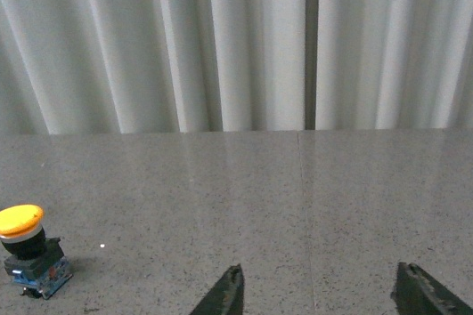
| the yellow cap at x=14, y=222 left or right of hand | Left |
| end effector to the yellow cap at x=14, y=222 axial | 5.8 inches |
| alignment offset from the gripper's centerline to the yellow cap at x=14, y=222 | 8.4 inches to the left, then 3.3 inches down |
